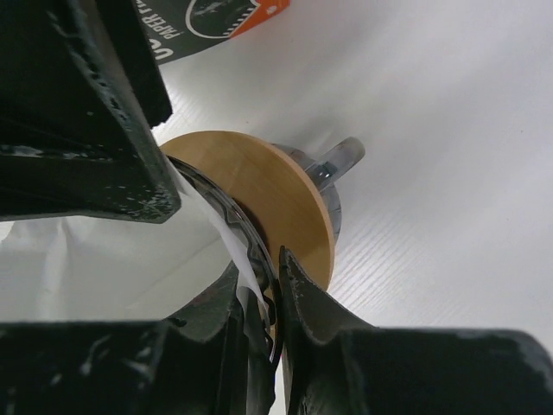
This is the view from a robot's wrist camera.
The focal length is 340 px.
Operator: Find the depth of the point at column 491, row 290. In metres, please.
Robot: around 0.266 meters
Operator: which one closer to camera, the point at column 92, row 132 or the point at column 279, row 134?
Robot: the point at column 92, row 132
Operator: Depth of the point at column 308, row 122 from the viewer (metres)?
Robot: around 0.269 meters
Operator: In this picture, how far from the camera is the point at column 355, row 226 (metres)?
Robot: around 0.274 meters
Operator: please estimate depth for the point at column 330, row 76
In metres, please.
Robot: around 0.263 meters
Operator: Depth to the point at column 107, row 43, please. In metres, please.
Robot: around 0.062 meters
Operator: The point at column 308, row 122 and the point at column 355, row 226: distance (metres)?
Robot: around 0.091 meters
